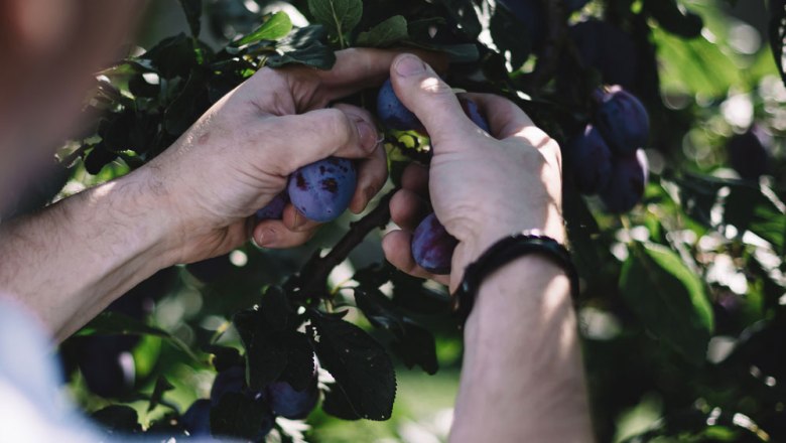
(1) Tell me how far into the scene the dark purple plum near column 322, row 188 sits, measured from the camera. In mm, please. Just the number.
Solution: 676
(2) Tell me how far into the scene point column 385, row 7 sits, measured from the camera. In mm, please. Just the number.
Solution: 718
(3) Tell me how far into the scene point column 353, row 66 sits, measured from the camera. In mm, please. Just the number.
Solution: 696
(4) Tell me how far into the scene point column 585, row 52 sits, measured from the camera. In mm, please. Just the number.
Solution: 795
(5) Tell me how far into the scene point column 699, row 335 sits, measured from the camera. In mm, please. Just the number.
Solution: 772
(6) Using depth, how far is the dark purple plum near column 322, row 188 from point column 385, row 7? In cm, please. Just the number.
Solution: 12.3
